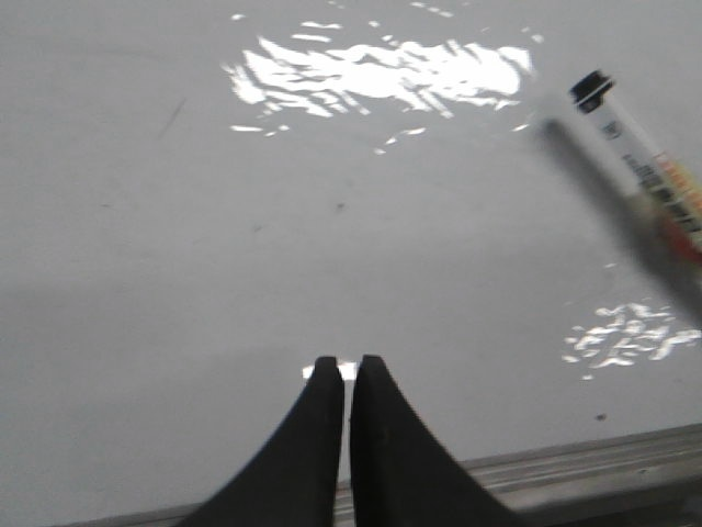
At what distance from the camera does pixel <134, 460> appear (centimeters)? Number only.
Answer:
15.9
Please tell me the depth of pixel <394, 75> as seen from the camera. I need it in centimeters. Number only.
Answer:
20.4
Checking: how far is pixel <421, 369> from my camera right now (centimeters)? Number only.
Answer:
18.1
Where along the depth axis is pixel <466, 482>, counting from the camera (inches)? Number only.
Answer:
2.8
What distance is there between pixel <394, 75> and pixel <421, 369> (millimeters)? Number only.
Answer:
108
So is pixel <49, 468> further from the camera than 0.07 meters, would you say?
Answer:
Yes
